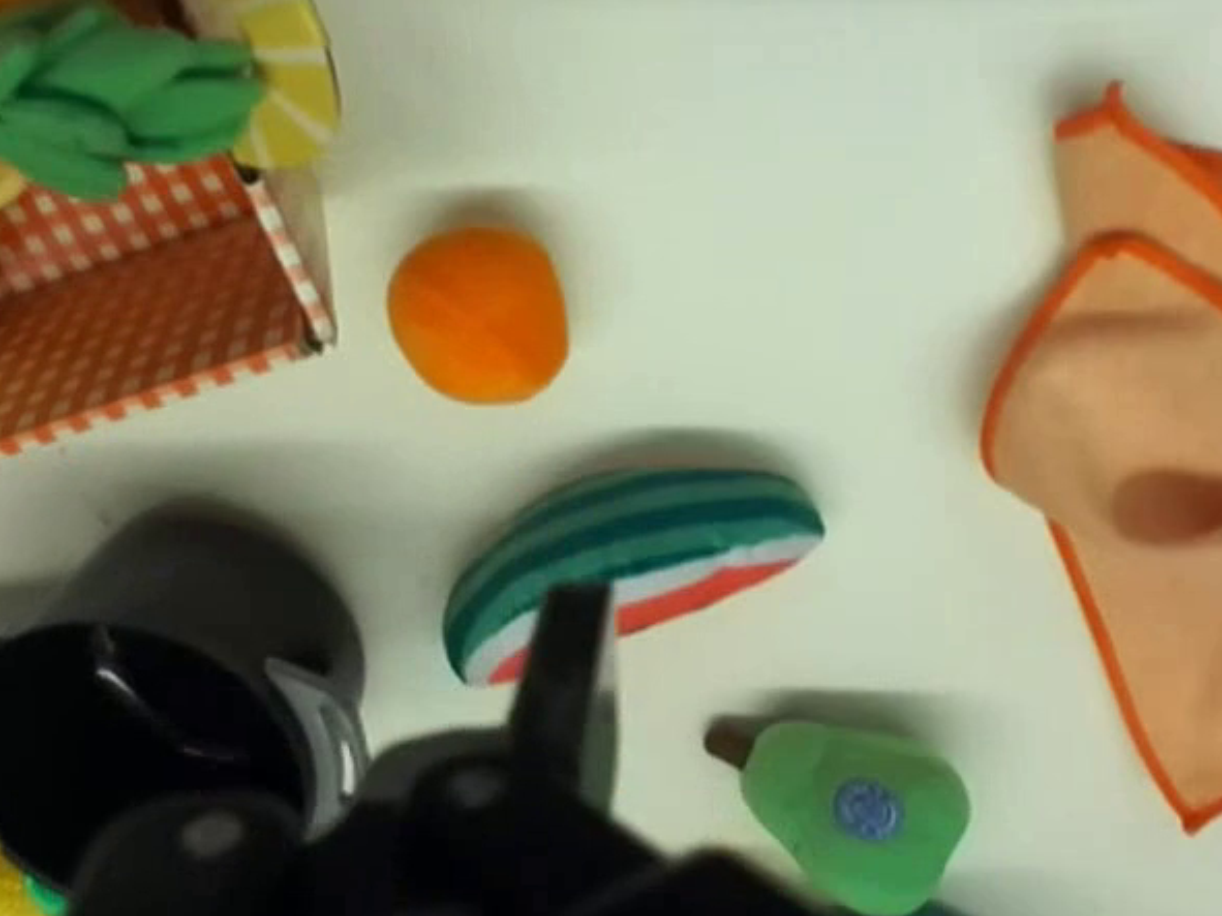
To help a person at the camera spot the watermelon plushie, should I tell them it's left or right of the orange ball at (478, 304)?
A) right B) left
A)
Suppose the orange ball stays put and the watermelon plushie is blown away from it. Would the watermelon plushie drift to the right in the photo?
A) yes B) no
A)
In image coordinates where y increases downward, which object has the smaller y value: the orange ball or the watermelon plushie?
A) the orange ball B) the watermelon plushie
A)
